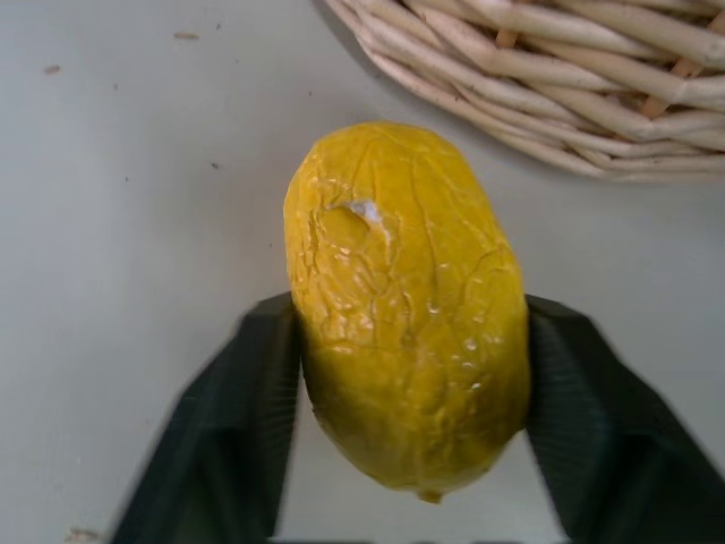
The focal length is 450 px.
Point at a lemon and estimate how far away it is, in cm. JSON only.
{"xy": [403, 269], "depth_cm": 7.4}
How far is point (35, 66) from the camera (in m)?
0.126
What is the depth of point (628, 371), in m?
0.066
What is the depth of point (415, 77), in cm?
12.0
